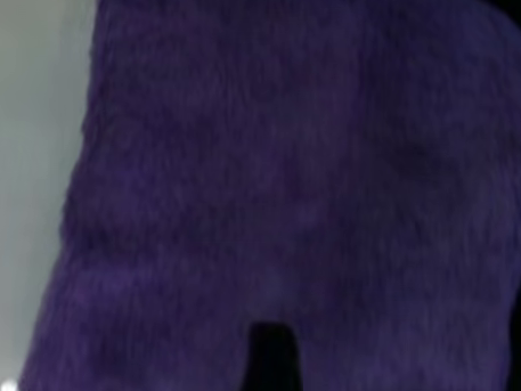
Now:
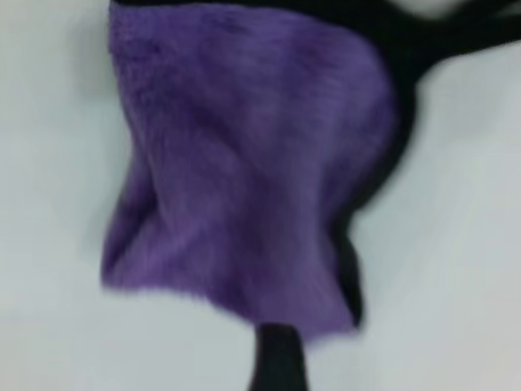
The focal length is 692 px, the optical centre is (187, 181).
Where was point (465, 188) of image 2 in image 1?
out of view
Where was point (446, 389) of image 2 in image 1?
out of view
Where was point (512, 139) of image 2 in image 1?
out of view
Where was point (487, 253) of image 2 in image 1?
out of view
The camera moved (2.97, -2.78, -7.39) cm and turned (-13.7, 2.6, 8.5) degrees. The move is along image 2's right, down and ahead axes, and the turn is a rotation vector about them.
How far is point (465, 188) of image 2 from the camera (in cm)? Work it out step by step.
In image 1: out of view, so can't triangulate
Depth ≈ 24.8 cm
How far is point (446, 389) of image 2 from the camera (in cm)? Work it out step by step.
In image 1: out of view, so can't triangulate
Depth ≈ 29.9 cm
